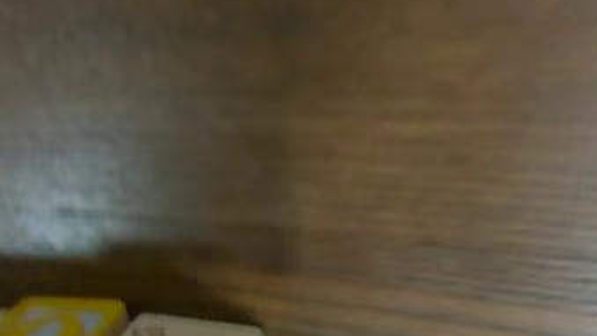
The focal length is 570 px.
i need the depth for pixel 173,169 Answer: ~11.6 centimetres
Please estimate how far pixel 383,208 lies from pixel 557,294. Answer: ~3.6 centimetres
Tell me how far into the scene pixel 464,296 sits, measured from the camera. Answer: ~10.8 centimetres
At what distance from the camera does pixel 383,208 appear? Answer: ~10.6 centimetres
